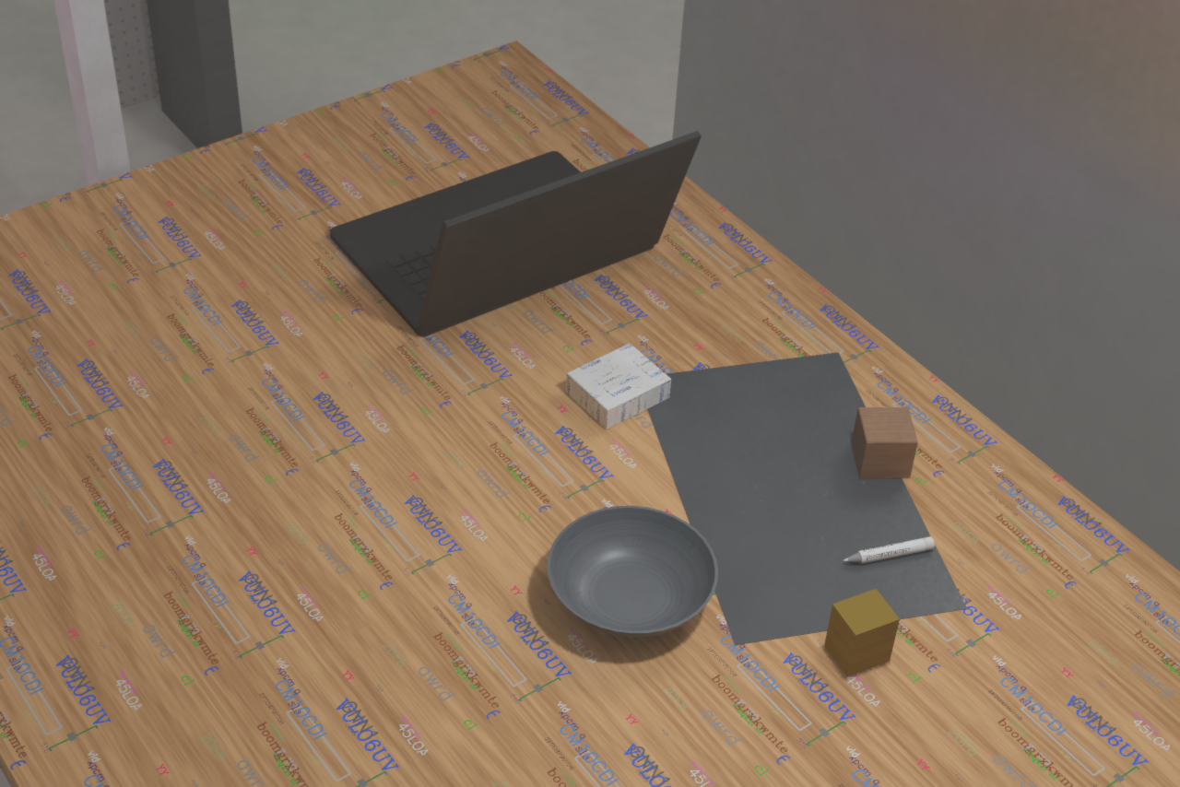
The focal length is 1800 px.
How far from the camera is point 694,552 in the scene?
1.747m

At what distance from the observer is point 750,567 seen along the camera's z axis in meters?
1.772

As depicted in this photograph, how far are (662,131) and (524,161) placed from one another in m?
1.786

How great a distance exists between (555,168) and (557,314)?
26.9 cm

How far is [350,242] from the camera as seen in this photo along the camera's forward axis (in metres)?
2.109

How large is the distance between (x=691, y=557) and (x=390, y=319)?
0.491 m

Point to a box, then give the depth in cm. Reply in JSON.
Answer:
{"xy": [618, 385], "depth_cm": 191.7}

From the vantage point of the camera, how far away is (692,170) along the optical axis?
2.798m

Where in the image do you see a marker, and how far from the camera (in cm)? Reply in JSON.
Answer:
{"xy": [892, 550], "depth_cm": 178.0}

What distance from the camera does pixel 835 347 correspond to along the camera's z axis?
79.66 inches

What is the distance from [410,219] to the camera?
7.042 ft

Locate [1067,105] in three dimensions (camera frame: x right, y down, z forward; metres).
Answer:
(0.557, -0.336, 2.102)

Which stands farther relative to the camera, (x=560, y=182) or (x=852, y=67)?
(x=852, y=67)

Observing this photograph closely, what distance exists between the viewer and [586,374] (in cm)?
192.8

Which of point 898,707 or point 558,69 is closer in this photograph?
point 898,707

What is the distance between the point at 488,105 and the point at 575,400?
57.9 cm

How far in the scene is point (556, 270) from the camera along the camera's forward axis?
205.1 cm

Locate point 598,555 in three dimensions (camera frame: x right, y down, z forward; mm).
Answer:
(9, 158, 1762)

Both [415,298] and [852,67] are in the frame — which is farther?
[852,67]
